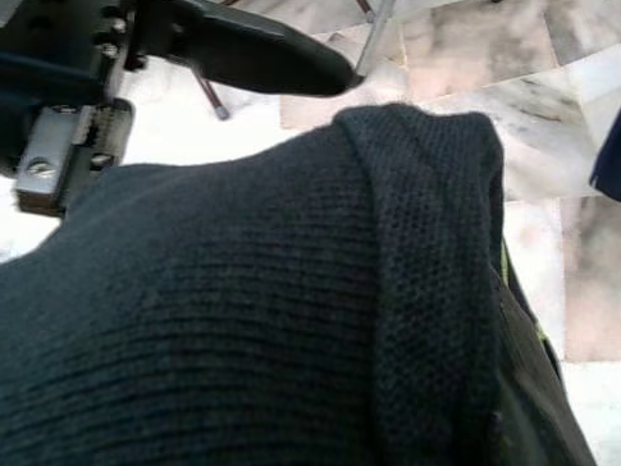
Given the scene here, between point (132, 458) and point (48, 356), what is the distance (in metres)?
0.019

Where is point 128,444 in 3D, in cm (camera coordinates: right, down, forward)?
(-2.1, 2.5, 6.3)

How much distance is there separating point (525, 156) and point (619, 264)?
262 millimetres

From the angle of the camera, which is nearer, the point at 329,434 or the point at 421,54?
the point at 329,434

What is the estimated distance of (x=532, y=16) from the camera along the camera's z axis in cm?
116.8

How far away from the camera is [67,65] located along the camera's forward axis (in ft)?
0.442

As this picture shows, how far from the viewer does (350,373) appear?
0.211ft

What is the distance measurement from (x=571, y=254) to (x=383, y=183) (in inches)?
36.18

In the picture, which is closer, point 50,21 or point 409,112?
point 409,112

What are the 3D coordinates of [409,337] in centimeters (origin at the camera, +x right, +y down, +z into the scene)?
(1.2, 1.2, 6.0)

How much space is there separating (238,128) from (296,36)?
1009mm

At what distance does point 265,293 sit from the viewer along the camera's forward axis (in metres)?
0.065

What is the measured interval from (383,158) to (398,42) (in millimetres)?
1237

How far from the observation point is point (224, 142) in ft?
3.761

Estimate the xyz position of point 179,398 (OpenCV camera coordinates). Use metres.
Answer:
(-0.016, 0.020, 0.064)

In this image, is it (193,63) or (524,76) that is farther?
(524,76)

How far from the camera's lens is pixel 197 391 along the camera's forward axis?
0.064m

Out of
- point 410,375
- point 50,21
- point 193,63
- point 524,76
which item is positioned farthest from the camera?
point 524,76

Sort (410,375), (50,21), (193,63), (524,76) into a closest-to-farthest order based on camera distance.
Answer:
(410,375) → (50,21) → (193,63) → (524,76)

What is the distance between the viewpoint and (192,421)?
0.207 ft

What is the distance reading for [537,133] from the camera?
0.998 metres

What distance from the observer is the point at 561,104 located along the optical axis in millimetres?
1023
